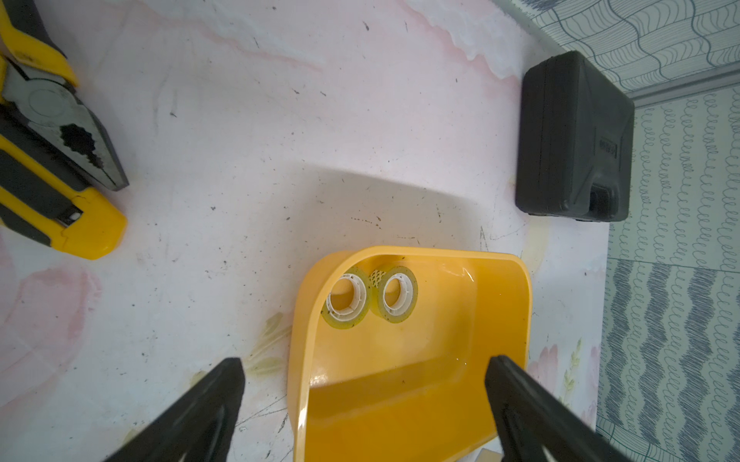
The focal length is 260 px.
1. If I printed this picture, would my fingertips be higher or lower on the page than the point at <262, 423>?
Higher
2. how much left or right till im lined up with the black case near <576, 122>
Right by 25.7 centimetres
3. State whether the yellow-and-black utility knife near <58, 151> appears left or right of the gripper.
Left
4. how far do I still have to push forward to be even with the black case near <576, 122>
About 27.1 centimetres
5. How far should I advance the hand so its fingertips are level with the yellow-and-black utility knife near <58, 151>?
About 7.0 centimetres
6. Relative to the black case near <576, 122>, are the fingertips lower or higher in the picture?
Lower
